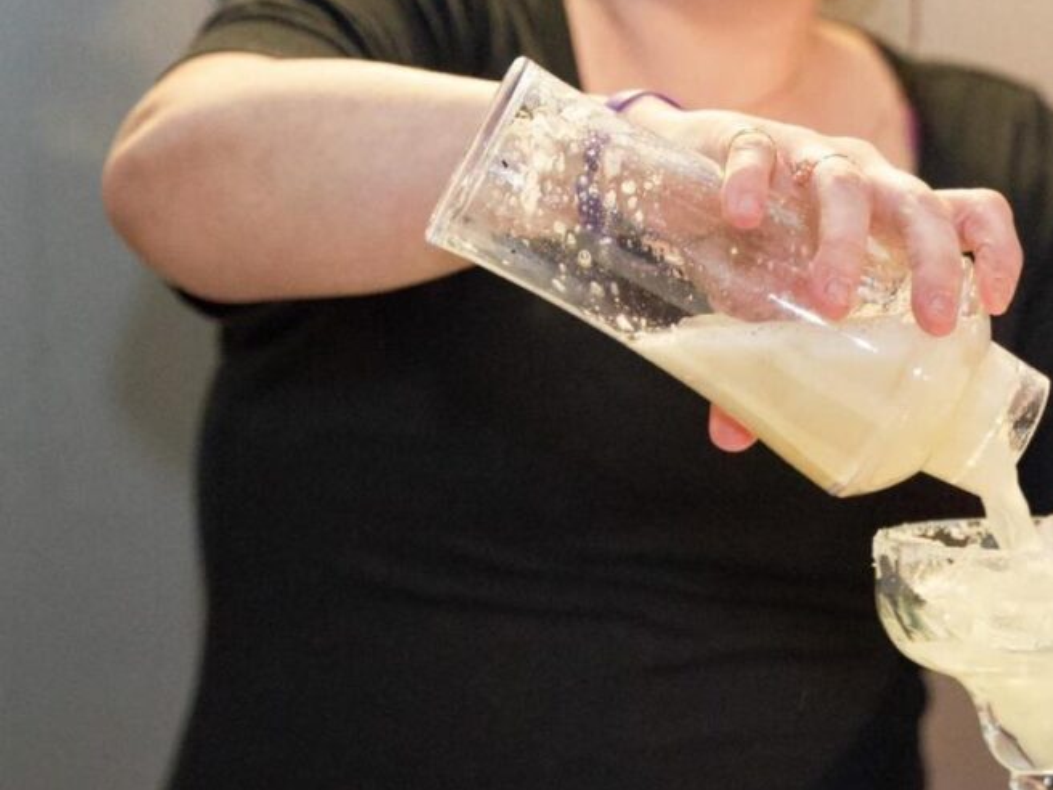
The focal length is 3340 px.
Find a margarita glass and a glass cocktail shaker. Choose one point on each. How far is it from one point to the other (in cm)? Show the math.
Margarita glass: pixel (1050, 707), depth ≈ 108.9 cm
Glass cocktail shaker: pixel (729, 299), depth ≈ 100.5 cm
Offset across the image ≈ 16.2 cm
Depth offset = 108.9 - 100.5 = 8.4 cm
Straight-line distance = √(offset across the image² + depth offset²) = √(16.2² + 8.4²) = 18.2 cm
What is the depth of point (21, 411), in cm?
171.5
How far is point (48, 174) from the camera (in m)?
1.716
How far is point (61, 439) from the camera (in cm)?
172.3
